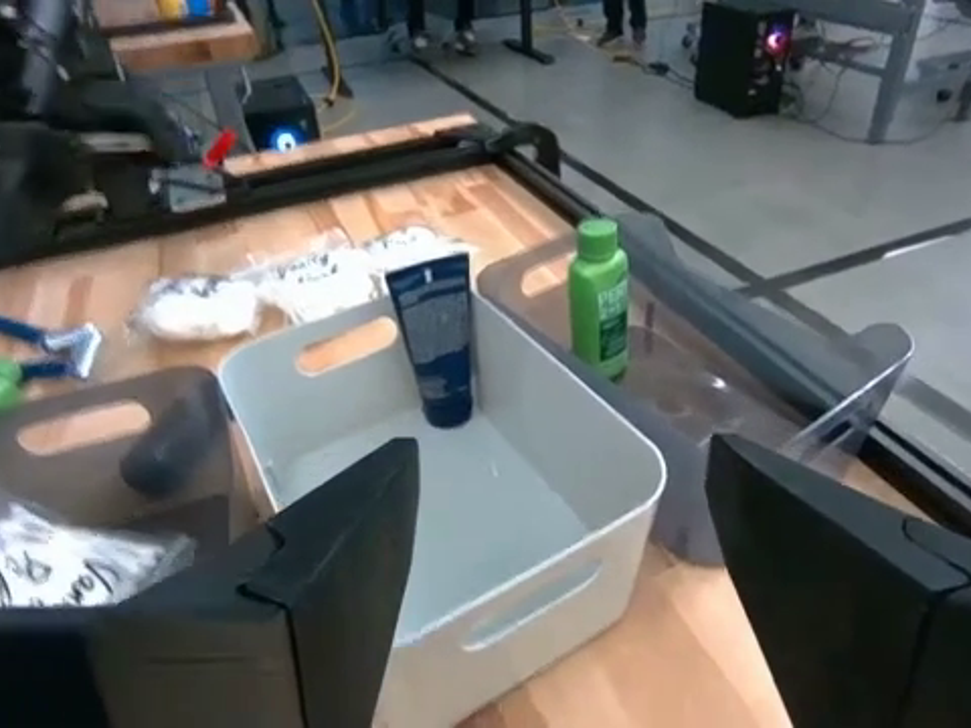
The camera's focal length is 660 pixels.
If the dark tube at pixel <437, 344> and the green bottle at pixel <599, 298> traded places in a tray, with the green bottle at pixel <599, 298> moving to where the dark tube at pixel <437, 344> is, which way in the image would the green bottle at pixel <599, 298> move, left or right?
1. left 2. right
1
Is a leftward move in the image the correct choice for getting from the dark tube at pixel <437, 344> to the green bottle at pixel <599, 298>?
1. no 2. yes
1
